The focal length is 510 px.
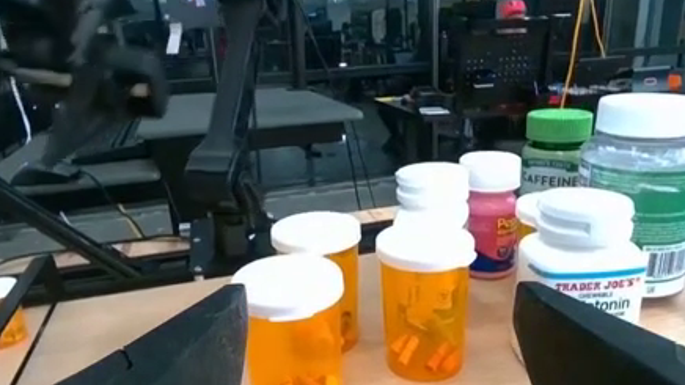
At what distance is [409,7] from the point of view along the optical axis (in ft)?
11.61

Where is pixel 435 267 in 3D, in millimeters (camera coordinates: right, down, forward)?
(40, 33, 219)

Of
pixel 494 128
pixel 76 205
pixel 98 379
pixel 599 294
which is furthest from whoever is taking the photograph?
pixel 494 128

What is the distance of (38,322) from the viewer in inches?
12.05

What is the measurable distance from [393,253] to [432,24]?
3.61 meters

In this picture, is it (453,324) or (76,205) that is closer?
(453,324)

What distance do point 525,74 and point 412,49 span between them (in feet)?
4.36

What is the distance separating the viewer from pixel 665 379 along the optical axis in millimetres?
63

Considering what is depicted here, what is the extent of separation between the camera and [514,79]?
7.869 feet

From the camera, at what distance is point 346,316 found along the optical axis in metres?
0.27

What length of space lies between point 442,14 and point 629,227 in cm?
361.9

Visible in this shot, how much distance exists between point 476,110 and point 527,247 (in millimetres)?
2257

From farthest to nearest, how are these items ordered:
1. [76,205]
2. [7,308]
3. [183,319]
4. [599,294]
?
[76,205]
[7,308]
[599,294]
[183,319]

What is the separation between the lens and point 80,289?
2.086ft

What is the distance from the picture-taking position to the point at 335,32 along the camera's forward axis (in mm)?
3490

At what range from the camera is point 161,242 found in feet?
2.59

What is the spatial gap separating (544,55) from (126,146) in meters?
2.01

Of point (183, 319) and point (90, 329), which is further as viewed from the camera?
point (90, 329)

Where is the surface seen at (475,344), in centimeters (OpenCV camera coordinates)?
(7.0, 8.1, 26.6)

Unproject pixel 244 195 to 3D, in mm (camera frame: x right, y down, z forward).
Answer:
(-134, 5, 695)

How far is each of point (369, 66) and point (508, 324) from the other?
343.2cm

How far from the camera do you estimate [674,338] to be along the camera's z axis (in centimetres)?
26.0

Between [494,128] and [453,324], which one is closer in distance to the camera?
[453,324]
